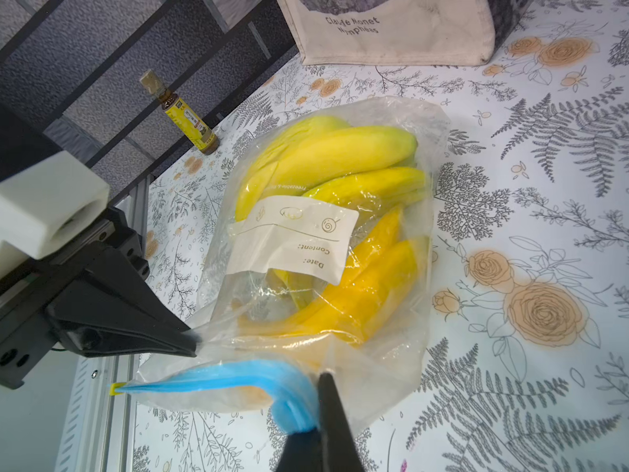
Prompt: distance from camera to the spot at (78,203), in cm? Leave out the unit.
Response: 10.9

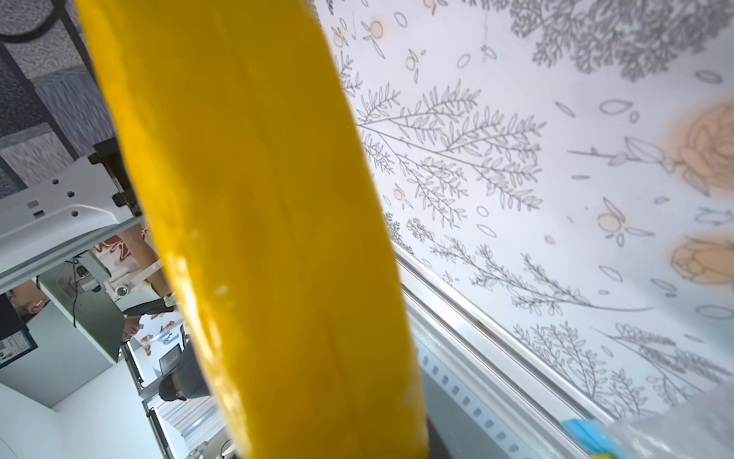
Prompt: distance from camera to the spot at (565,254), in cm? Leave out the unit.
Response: 16.6

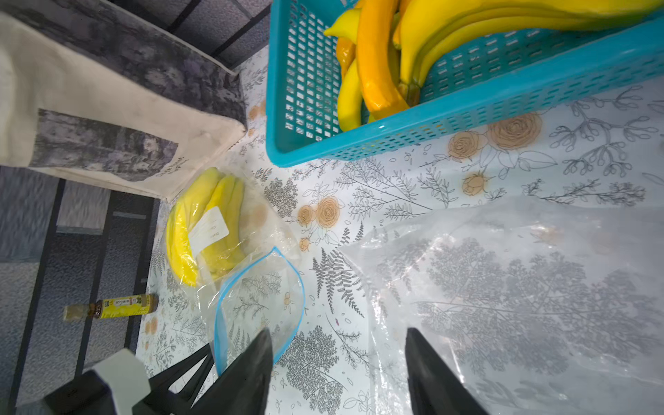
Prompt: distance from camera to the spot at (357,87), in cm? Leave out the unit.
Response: 27.2

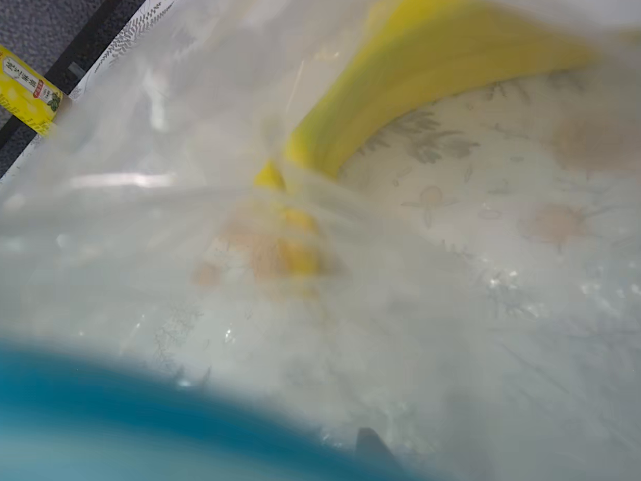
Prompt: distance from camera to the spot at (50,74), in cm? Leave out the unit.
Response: 37.1

